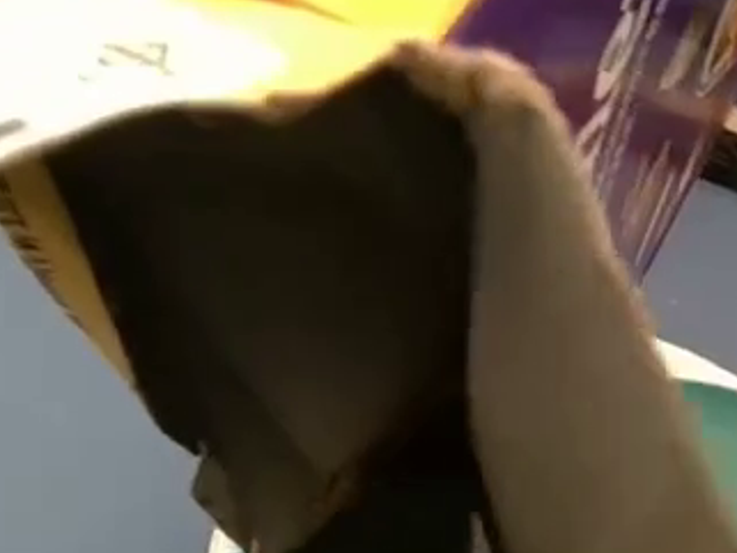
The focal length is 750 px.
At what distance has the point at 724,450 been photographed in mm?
410

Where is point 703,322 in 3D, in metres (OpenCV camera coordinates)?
(0.248, 0.034, 0.534)

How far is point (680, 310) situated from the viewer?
0.539 meters

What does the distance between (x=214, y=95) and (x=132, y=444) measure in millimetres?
357

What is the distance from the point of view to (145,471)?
0.368 meters

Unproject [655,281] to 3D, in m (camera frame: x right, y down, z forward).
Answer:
(0.222, 0.004, 0.561)

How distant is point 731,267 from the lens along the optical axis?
59.3 cm

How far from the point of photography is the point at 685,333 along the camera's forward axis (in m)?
0.519

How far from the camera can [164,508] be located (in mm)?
354

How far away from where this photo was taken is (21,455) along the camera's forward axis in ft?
1.193

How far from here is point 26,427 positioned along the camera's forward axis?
37.6 centimetres
